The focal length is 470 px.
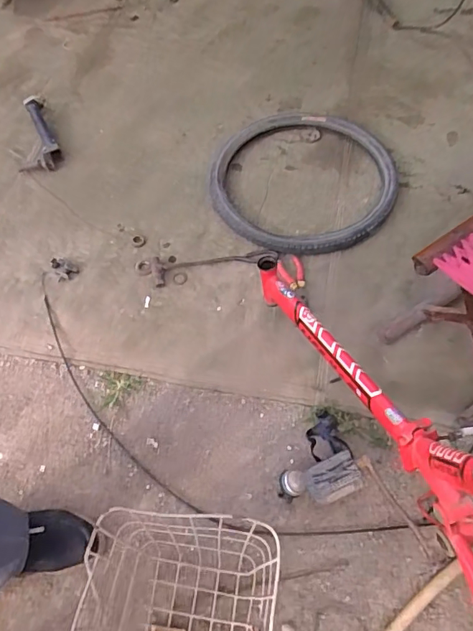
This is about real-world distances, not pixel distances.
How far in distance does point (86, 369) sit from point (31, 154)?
68.7 cm

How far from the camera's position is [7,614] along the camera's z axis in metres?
0.823

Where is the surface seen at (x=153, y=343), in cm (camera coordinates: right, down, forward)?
(-18.4, 6.1, 105.0)

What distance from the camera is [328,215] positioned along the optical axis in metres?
1.110

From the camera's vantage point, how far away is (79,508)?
89.9cm

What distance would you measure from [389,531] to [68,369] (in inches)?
28.33

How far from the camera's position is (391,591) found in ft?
2.600

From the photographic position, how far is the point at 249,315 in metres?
1.031

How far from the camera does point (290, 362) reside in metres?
0.991

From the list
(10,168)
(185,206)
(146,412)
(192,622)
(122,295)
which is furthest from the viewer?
(10,168)

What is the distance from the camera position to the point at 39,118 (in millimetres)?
1383

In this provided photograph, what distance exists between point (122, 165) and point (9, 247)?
36.9cm

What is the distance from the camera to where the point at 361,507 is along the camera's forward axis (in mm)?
864

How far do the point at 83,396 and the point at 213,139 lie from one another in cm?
71.5

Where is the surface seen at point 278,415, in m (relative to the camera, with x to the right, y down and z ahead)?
(0.085, 0.202, 0.959)

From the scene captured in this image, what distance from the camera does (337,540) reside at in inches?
33.01

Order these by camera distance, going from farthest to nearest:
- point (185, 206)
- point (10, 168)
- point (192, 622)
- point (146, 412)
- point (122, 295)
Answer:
point (10, 168) > point (185, 206) > point (122, 295) > point (146, 412) > point (192, 622)

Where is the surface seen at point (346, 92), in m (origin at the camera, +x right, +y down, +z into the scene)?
(0.279, -0.564, 1.198)

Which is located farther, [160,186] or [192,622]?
[160,186]

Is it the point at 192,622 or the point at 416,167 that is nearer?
the point at 192,622

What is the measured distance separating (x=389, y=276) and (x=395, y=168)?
275 millimetres

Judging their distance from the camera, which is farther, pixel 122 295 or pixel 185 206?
pixel 185 206

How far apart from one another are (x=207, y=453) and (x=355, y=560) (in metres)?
0.324
